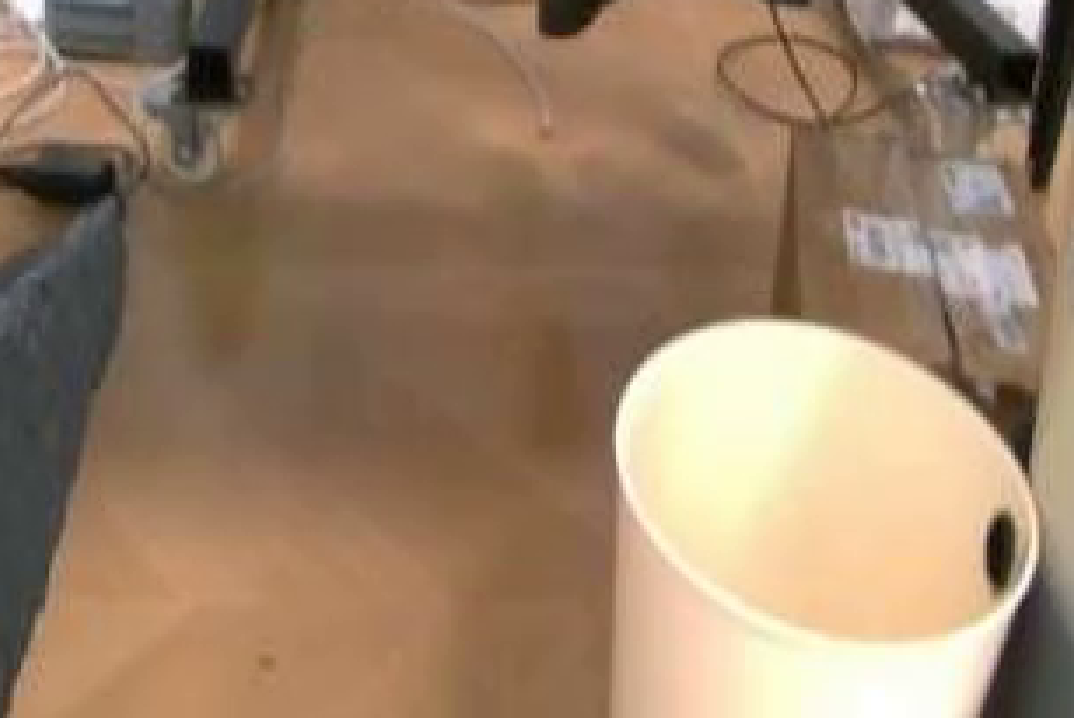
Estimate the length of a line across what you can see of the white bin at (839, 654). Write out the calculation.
Actual size ≈ 19.2 cm
Opposite edges: (616, 650), (994, 658)
Size in pixels = √((994 - 616)² + (658 - 650)²) = 378 px
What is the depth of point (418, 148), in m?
1.45
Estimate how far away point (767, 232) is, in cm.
134.0
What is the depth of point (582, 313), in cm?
120.4
